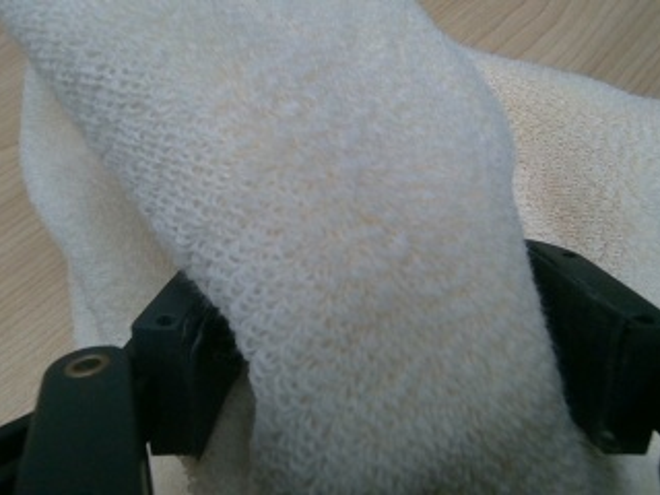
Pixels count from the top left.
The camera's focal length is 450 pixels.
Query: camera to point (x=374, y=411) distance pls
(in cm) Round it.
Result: Roughly 7 cm
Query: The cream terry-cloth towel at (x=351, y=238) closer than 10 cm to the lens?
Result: Yes
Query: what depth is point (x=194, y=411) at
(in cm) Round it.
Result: Roughly 7 cm
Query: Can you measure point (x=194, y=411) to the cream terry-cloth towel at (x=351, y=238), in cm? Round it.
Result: Roughly 4 cm
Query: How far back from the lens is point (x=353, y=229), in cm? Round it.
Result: Roughly 7 cm
